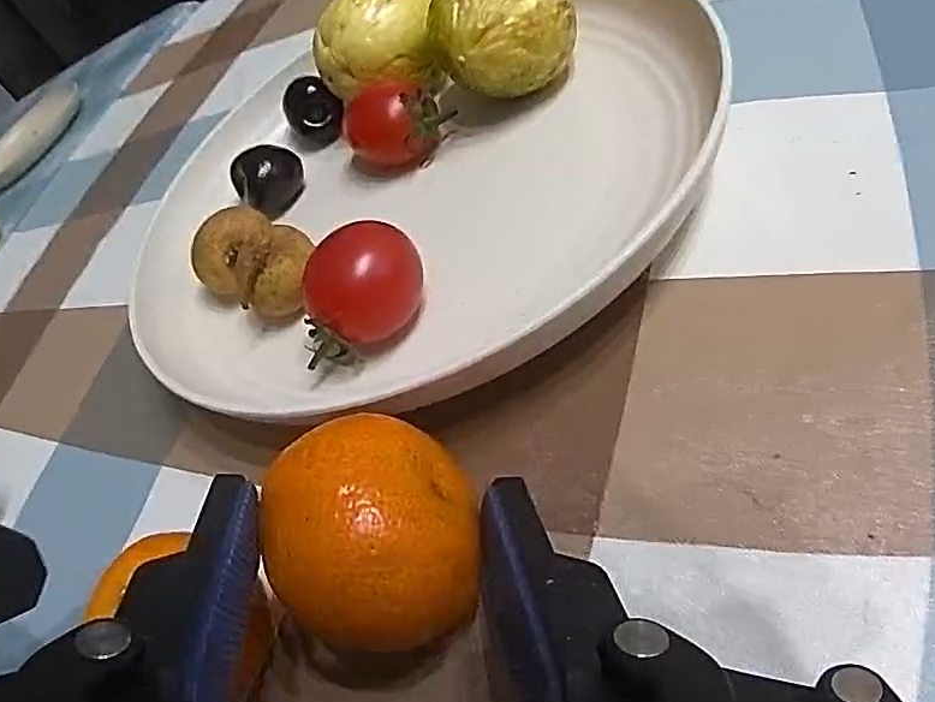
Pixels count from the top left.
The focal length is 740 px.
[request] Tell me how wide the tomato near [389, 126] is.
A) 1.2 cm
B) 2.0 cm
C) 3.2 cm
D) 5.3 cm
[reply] C
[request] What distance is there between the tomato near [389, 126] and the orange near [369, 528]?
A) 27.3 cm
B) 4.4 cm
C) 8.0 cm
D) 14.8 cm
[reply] D
